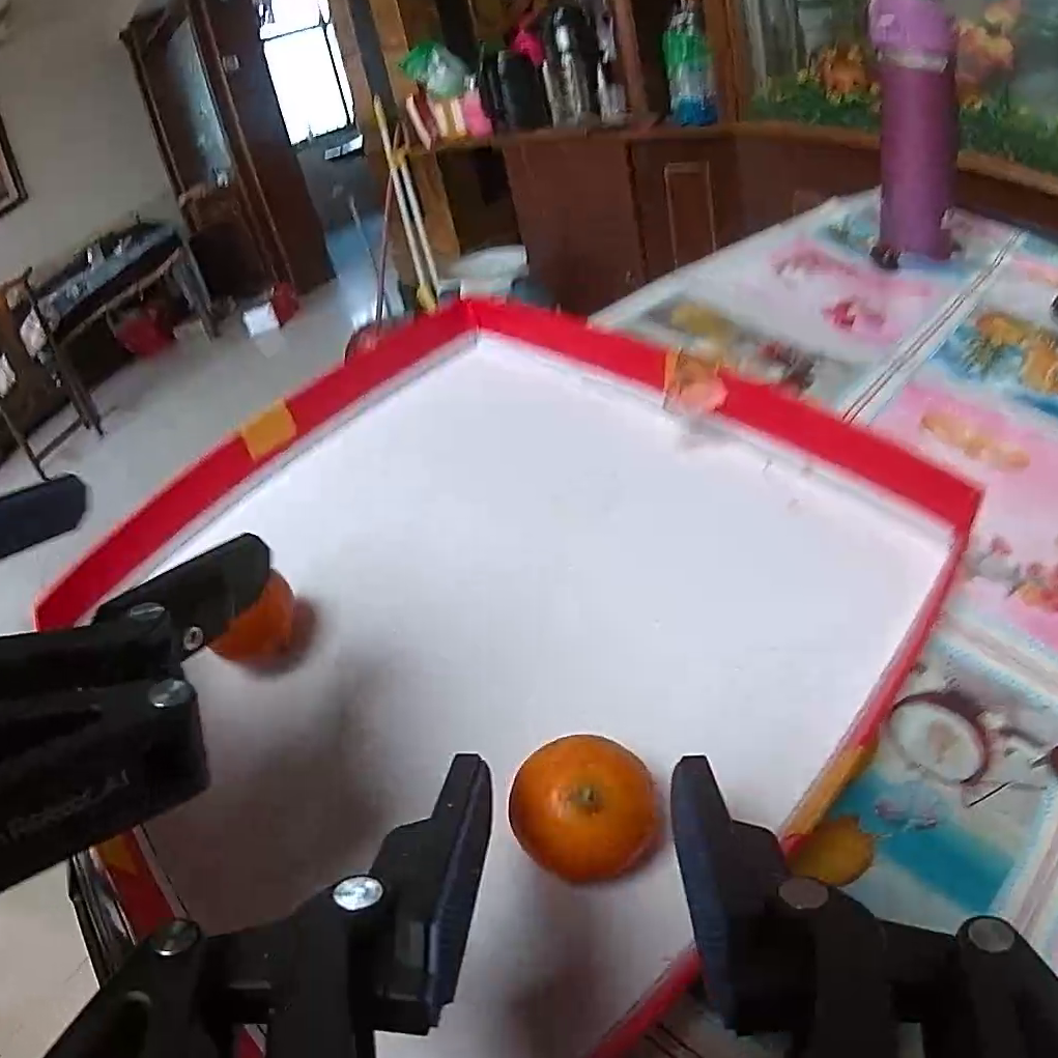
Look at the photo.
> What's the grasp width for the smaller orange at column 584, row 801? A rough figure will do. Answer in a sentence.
The width of the smaller orange at column 584, row 801 is 3 cm.
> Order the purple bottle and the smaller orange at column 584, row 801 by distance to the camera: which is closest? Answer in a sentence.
The purple bottle and the smaller orange at column 584, row 801 differ in depth, and the closer of them is the smaller orange.
